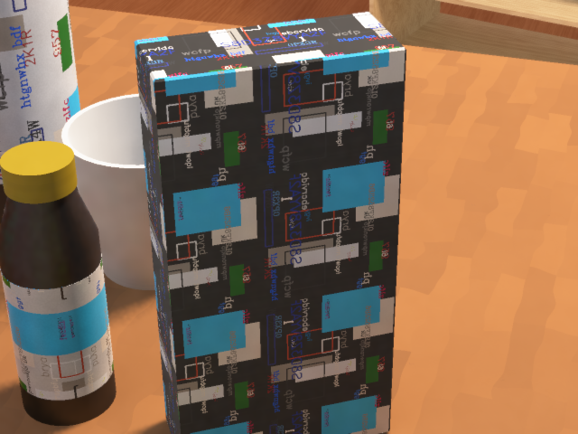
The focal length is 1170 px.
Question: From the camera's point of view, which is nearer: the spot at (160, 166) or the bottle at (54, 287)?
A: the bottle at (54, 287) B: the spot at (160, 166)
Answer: B

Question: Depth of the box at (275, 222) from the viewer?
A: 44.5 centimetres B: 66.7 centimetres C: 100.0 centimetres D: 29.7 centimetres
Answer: A

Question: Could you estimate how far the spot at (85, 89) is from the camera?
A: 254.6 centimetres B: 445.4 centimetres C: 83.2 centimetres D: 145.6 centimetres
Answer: C

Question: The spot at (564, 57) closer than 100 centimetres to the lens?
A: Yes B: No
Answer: B

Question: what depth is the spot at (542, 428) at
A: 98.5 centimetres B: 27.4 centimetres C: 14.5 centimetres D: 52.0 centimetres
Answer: D

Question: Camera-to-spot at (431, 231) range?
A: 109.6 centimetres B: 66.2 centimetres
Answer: B

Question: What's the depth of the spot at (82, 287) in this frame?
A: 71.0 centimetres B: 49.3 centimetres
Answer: B

